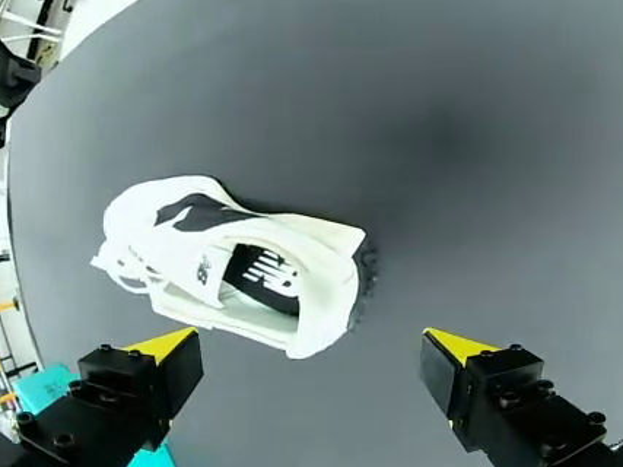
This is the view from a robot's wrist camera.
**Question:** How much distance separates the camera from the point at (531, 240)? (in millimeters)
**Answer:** 211 mm.

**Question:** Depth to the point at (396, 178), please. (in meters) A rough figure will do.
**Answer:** 0.24 m.

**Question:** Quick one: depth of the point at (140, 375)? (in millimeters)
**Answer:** 63 mm.

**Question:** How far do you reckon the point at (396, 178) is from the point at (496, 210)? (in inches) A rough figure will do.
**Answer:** 4 in.

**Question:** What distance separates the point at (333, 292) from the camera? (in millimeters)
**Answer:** 179 mm.

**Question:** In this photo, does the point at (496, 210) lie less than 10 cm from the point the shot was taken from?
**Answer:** No.

